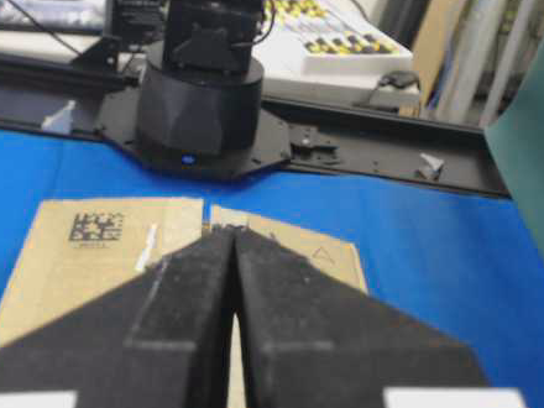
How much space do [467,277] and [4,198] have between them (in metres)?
0.414

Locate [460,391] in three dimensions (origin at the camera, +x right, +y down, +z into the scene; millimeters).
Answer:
(20, 20, 84)

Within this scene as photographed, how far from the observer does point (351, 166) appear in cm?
87.7

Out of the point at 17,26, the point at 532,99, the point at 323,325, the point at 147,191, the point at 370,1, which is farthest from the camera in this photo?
the point at 370,1

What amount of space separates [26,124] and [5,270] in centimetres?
24.6

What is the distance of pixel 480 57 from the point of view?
271.9 cm

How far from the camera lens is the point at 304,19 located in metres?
1.348

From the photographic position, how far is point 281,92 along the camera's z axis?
46.42 inches

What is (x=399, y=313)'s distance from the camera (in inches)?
4.28

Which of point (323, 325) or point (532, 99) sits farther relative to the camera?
point (532, 99)

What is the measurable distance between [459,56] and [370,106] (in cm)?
163.2

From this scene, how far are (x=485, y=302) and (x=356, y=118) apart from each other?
339mm

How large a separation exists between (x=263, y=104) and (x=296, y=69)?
0.817 ft

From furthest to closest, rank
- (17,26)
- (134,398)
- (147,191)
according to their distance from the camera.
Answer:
(17,26) → (147,191) → (134,398)

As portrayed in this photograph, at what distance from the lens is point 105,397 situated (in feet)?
0.273

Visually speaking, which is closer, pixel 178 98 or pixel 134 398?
pixel 134 398

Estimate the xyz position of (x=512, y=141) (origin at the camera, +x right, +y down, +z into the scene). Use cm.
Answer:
(27.1, -7.0, 92.2)

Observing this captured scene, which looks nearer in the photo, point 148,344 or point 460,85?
point 148,344

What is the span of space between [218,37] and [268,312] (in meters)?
0.647

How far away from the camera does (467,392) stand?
3.31 inches

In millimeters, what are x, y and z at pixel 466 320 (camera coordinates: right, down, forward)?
(159, 96, 665)

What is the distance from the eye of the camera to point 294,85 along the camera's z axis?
116.8 cm

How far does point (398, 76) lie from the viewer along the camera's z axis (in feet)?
4.064
